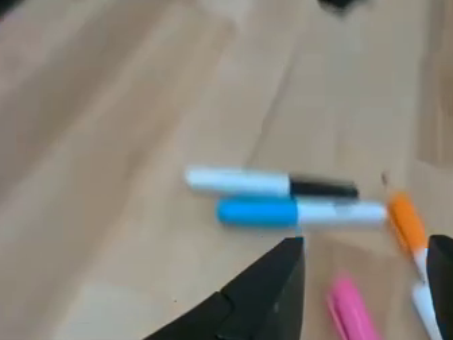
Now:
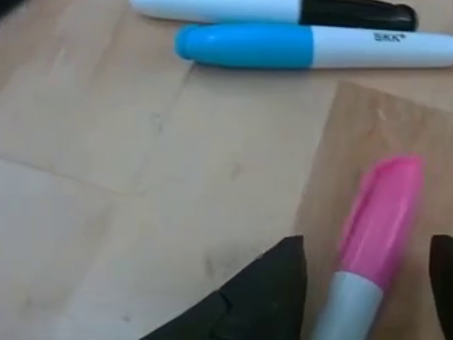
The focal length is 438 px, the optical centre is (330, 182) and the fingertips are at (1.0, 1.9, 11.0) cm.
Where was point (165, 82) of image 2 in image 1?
[207, 235]
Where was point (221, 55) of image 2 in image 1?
[244, 219]
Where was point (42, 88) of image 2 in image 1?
[132, 238]
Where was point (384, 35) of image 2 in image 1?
[339, 203]
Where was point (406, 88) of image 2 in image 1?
[352, 238]
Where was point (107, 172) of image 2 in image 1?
[175, 293]
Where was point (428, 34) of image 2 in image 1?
[365, 201]
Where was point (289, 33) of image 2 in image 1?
[283, 202]
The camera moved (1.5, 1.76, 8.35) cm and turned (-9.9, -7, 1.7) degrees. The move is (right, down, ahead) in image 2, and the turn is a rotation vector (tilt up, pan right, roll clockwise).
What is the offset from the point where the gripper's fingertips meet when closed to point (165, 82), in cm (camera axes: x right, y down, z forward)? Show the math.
In image 1: (207, 235)
Lens distortion: small
Corrected for the turn = (207, 235) rotated by (9.9, 7, -1.7) degrees = (264, 161)
Parallax in x = 264 - 165 = 99 px
Pixels from centre = 264 - 330 = -66 px
Depth = (focal length · move right - pixels from centre · move ahead) / parallax = (438 · 1.5 - (-66) · 8.35) / 99 = (657 - (-551.1)) / 99 = 1208.1 / 99 = 12.2 cm
Right of the camera = (x - centre x) · depth / focal length = (165 - 330) · 12.2 / 438 = -4.6 cm
Down from the camera = (y - centre y) · depth / focal length = (82 - 182) · 12.2 / 438 = -2.8 cm
From the fingertips = (right, down, depth) - fingertips = (-4.6, -2.8, 12.2) - (1.0, 1.9, 11.0) = (-5.6, -4.7, 1.2) cm
Between the fingers? no
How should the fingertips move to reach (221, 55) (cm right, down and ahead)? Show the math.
In image 1: (244, 219)
Lens distortion: small
Corrected for the turn = (244, 219) rotated by (9.9, 7, -1.7) degrees = (299, 145)
Parallax in y = 145 - 55 = 90 px
Pixels from centre = 145 - 182 = -37 px
Depth = (focal length · move down - pixels from centre · move ahead) / parallax = (438 · 1.76 - (-37) · 8.35) / 90 = (770.88 - (-308.95)) / 90 = 1079.83 / 90 = 12.0 cm
Right of the camera = (x - centre x) · depth / focal length = (221 - 330) · 12.0 / 438 = -3.0 cm
Down from the camera = (y - centre y) · depth / focal length = (55 - 182) · 12.0 / 438 = -3.5 cm
From the fingertips = (right, down, depth) - fingertips = (-3.0, -3.5, 12.0) - (1.0, 1.9, 11.0) = (-4.0, -5.4, 1.0) cm
Between the fingers? no
